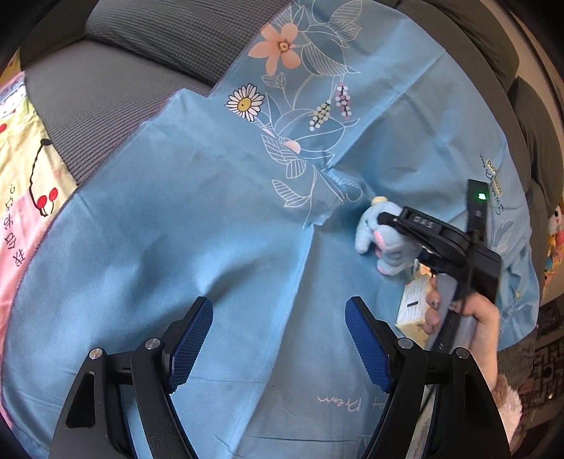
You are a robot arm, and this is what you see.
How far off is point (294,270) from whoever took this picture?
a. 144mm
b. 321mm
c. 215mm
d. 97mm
c

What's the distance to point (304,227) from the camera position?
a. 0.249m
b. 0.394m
a

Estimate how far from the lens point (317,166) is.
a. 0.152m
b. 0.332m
b

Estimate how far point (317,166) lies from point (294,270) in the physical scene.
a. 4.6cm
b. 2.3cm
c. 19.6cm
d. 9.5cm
c

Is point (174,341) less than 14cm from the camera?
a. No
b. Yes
b

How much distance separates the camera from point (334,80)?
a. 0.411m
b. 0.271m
b

